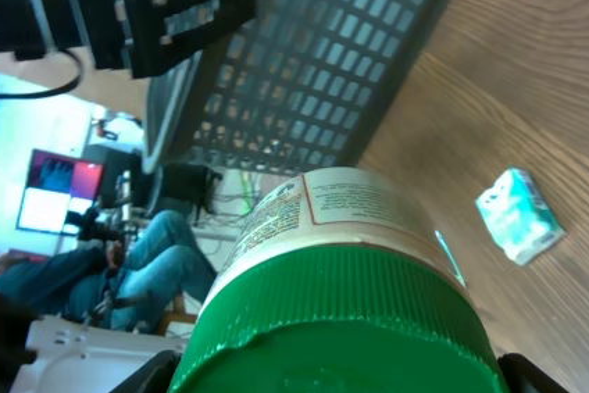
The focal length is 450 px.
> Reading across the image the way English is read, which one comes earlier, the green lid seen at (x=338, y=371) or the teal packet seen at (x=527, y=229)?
the green lid
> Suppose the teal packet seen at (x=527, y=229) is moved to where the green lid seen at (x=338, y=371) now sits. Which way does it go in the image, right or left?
left
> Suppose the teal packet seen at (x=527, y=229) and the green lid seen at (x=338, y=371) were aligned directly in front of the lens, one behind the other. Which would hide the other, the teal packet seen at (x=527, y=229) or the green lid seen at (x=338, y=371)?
the green lid
